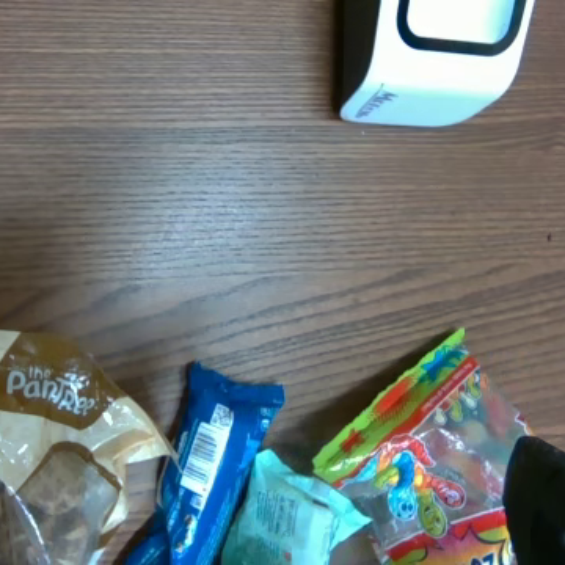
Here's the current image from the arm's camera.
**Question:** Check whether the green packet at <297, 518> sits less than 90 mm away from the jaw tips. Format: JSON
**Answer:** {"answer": false}

